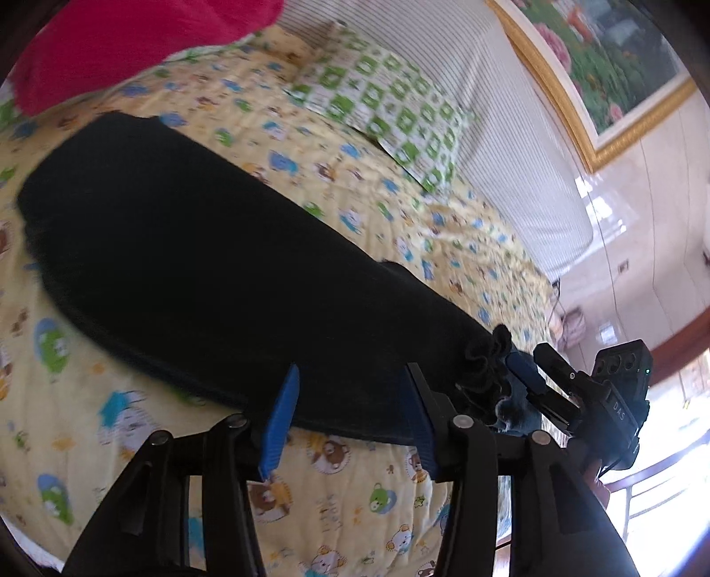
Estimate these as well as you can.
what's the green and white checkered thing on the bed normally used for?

resting your head on

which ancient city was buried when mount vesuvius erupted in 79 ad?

pompeii

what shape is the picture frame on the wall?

rectangular

Could you figure out which of the black pants at pixel <187, 249> and the bed at pixel <346, 488> is farther away?

The bed is farther.

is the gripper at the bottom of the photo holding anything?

it doesn't look like it's gripping anything, its fingers are open over the bed.

what is distance of the spot at <422, 520> to the camera
[inches] Roughly is fine.

It's about 7 inches away.

Which of the spot at <393, 468> and the spot at <399, 70> is at the front, depth-wise?

Should be the spot at <393, 468>.

Who's farther from the camera here, the spot at <521, 141> or the spot at <223, 306>?

It would be the spot at <521, 141>.

